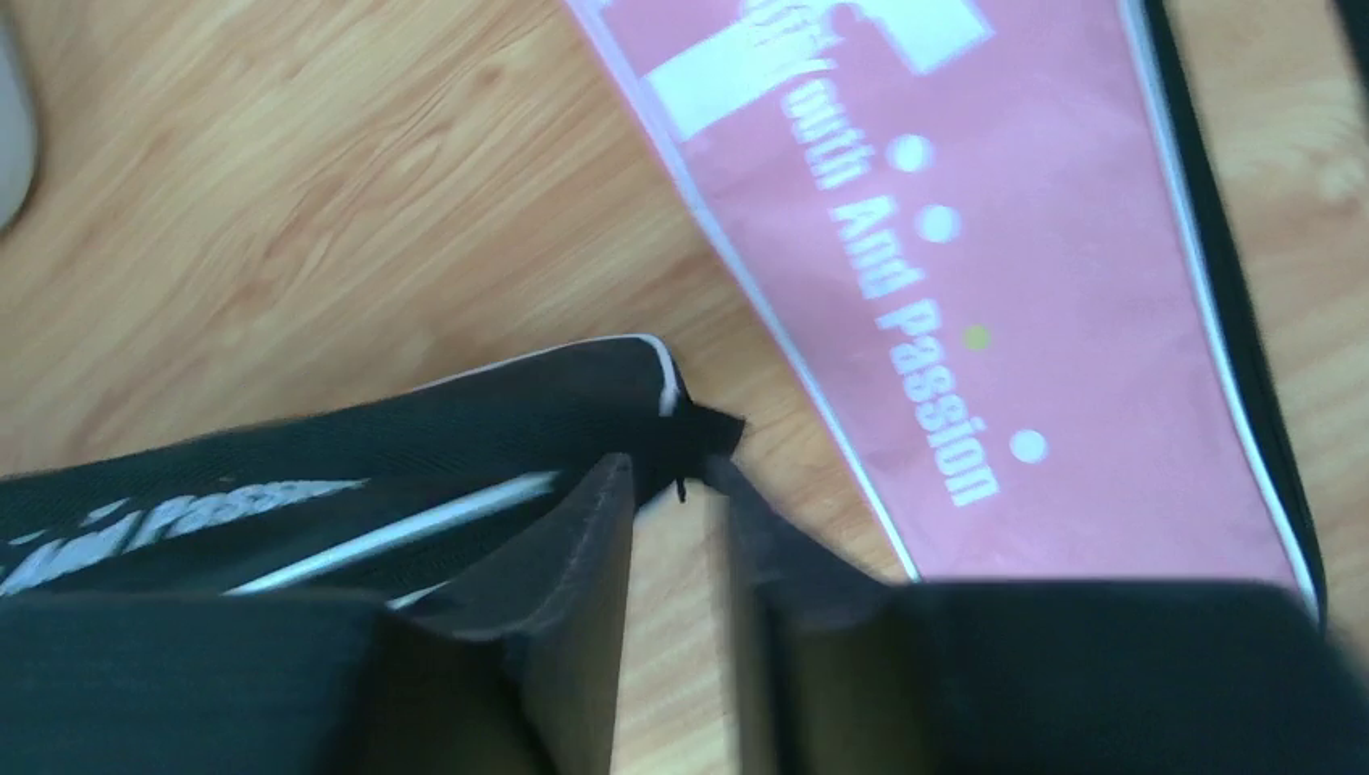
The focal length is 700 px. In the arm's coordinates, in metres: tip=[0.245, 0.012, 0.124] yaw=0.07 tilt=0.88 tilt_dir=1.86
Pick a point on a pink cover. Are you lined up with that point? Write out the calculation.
Pink cover: at (914, 149)
Going straight down, the gripper lands at: (745, 425)
Error right in the image ≈ 0.060 m
Error up in the image ≈ 0.092 m
Image right, in the arm's axes = (cos(yaw), sin(yaw)) = (cos(0.07), sin(0.07)) = (0.998, 0.070)
Image up, in the arm's axes = (-sin(yaw), cos(yaw)) = (-0.070, 0.998)
Move = error right × image right + error up × image up = 0.060 × (0.998, 0.070) + 0.092 × (-0.070, 0.998) = (0.053, 0.096) m
New position = tip + move = (0.245, 0.012) + (0.053, 0.096) = (0.298, 0.108) m
Distance to move = √(0.053² + 0.096²) = 0.110 m
Lined up (within 0.02 m)? 0.110 ≥ 0.02, so no
